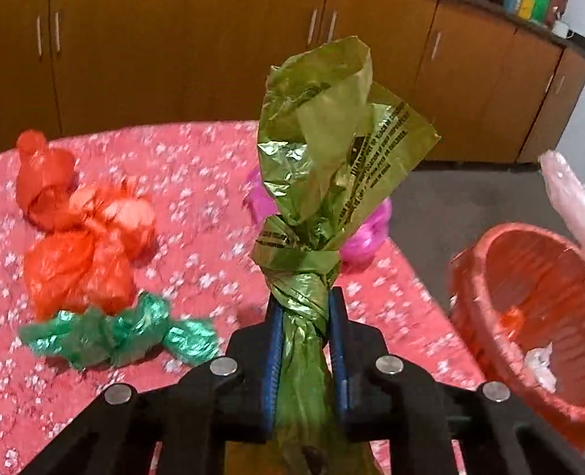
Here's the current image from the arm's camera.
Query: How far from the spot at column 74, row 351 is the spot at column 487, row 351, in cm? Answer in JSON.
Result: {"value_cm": 29.5}
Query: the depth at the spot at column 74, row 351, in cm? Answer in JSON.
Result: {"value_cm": 15.6}
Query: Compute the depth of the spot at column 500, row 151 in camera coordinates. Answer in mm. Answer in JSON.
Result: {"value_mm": 1392}
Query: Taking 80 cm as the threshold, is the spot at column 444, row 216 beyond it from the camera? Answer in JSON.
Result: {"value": true}
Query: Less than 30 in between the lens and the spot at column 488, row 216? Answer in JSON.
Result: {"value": false}
